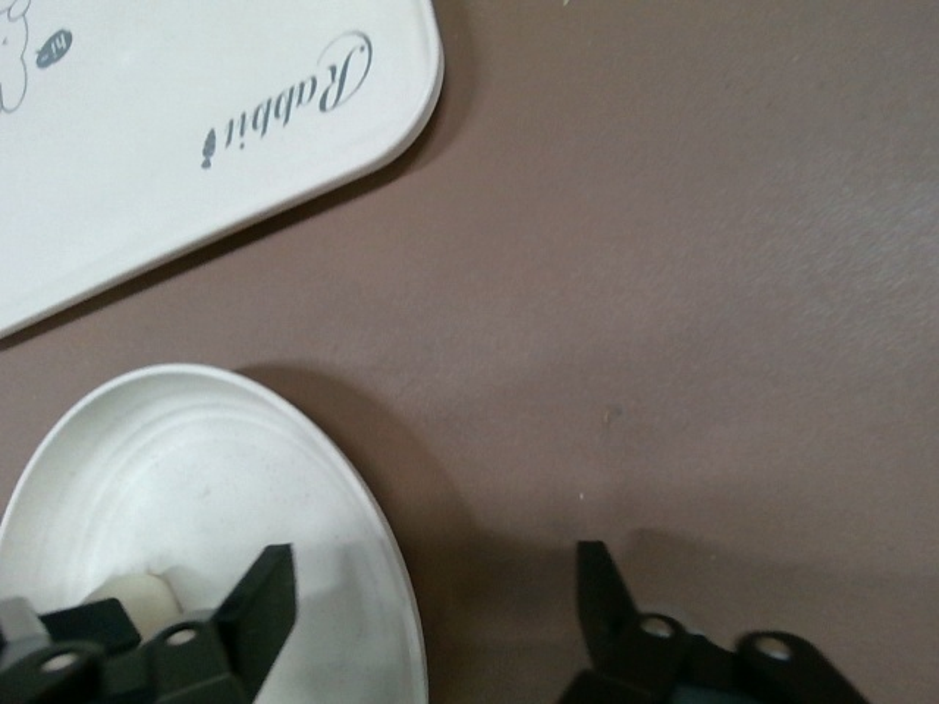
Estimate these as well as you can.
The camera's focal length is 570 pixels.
Getting the TCP in line with the plate near [181, 468] takes 0.106m to the left and 0.007m up.
In the gripper's forward direction, the gap from the tips to the plate near [181, 468] measures 0.065m.
